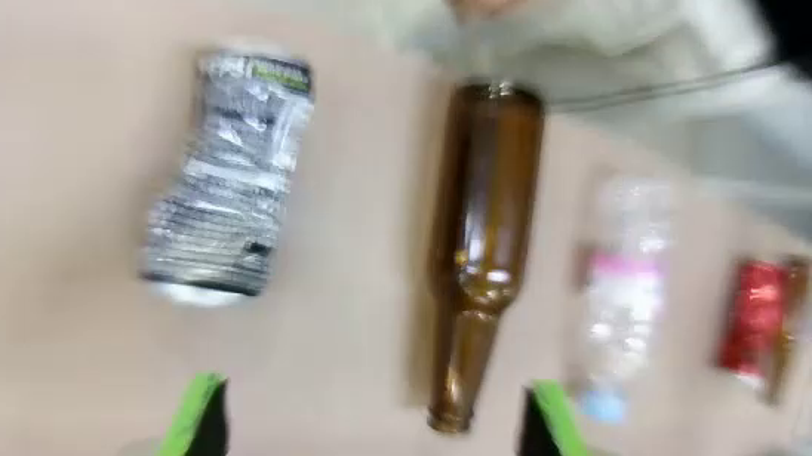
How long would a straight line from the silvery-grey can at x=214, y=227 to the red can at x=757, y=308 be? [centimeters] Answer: About 51.1 centimeters.
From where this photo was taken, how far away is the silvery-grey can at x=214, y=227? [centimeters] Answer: It's roughly 21.6 centimeters from the lens.
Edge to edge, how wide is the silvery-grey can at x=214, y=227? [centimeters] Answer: Around 4.6 centimeters, I'd say.
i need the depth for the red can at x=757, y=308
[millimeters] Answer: I'd estimate 415 millimeters.
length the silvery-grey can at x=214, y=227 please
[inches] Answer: Looks like 4.2 inches.
